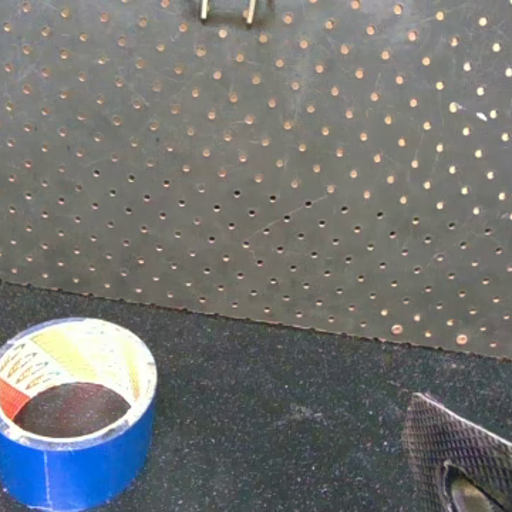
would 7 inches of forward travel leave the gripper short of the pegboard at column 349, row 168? yes
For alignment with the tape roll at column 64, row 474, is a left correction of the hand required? yes
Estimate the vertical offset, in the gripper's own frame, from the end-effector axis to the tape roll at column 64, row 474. down: 4.4 inches
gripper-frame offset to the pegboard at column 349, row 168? right: 4.1 inches; down: 0.9 inches; forward: 9.4 inches
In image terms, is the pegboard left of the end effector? no
